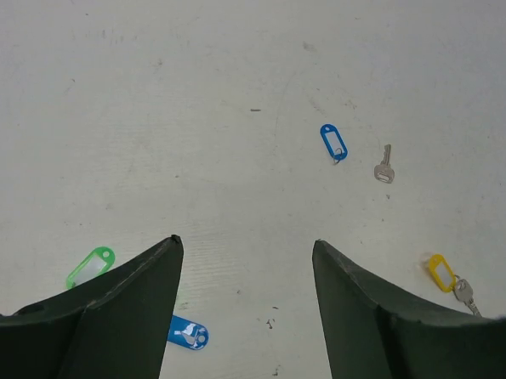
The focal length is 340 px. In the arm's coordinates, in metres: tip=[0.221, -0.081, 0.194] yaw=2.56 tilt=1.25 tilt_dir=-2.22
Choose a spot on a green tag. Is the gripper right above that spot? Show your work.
Green tag: pixel (90, 267)
Going straight down, the gripper lands at: (213, 292)
Error right in the image ≈ -0.115 m
Error up in the image ≈ 0.018 m
Image right, in the arm's axes = (cos(yaw), sin(yaw)) = (cos(2.56), sin(2.56)) = (-0.836, 0.549)
Image up, in the arm's axes = (-sin(yaw), cos(yaw)) = (-0.549, -0.836)
Move = error right · image right + error up · image up = -0.115 · (-0.836, 0.549) + 0.018 · (-0.549, -0.836) = (0.086, -0.078) m
Target = tip + move = (0.221, -0.081) + (0.086, -0.078) = (0.307, -0.159) m
Length of the move = √(0.086² + (-0.078)²) = 0.116 m
Lined up (within 0.02 m)? 0.116 ≥ 0.02, so no
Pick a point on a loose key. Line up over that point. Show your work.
Loose key: pixel (385, 165)
Going straight down, the gripper lands at: (213, 292)
Error right in the image ≈ 0.197 m
Error up in the image ≈ 0.155 m
Image right, in the arm's axes = (cos(yaw), sin(yaw)) = (cos(2.56), sin(2.56)) = (-0.836, 0.549)
Image up, in the arm's axes = (-sin(yaw), cos(yaw)) = (-0.549, -0.836)
Move = error right · image right + error up · image up = 0.197 · (-0.836, 0.549) + 0.155 · (-0.549, -0.836) = (-0.250, -0.021) m
Target = tip + move = (0.221, -0.081) + (-0.250, -0.021) = (-0.029, -0.102) m
Length of the move = √((-0.250)² + (-0.021)²) = 0.251 m
Lined up before moving (within 0.02 m)? 0.251 ≥ 0.02, so no
